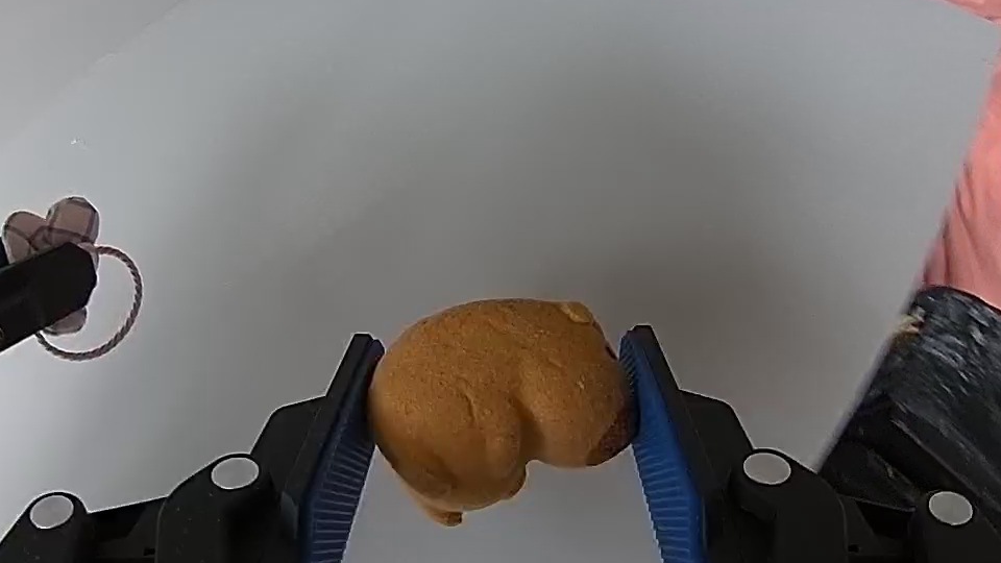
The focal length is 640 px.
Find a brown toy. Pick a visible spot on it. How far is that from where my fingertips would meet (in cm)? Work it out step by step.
Where the fingertips would meet: pixel (507, 367), depth ≈ 12.9 cm
Brown toy: pixel (486, 389), depth ≈ 9.9 cm
Ahead = object depth - fingertip depth = 9.9 - 12.9 = -3.0 cm
Right of the fingertips ≈ -0.4 cm
Down from the fingertips ≈ -0.5 cm
Straight-line distance = √(ahead² + right² + down²) = √((-3.0)² + (-0.4)² + (-0.5)²) = 3.1 cm
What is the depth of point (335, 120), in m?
0.293
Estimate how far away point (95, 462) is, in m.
0.192
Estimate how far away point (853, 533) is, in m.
0.065
